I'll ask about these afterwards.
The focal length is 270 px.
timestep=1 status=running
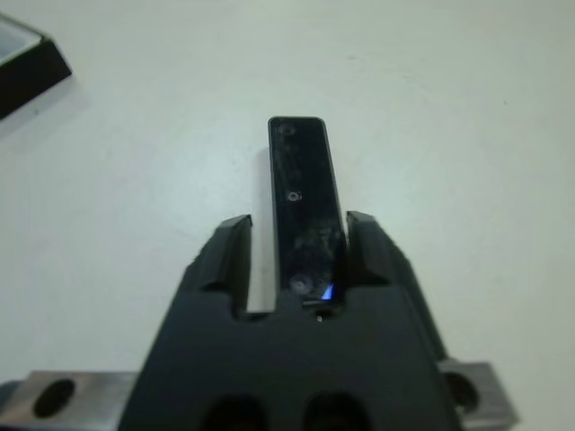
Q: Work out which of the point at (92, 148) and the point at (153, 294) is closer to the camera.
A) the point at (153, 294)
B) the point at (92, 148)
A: A
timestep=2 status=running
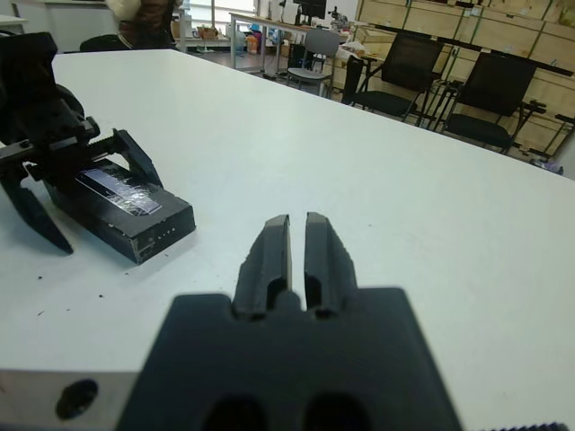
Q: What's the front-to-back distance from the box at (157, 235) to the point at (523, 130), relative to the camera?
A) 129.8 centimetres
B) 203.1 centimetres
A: B
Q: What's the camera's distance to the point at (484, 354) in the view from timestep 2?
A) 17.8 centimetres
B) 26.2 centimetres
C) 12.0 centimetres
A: A
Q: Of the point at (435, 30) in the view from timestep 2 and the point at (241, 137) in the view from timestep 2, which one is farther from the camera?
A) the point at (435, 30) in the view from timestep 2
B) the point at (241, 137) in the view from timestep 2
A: A
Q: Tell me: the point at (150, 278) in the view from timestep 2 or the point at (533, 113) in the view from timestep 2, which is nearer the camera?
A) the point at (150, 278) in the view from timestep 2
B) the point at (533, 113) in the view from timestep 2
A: A
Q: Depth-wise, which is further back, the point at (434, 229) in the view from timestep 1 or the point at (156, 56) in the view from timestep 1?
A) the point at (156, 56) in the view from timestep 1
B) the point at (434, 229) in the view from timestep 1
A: A
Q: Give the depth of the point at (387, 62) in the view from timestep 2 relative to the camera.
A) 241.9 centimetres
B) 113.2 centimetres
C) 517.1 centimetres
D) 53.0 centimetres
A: A
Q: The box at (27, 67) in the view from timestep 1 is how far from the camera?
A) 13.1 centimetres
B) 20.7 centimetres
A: A
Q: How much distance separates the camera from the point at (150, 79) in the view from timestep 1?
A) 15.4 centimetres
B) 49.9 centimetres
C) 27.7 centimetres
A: A
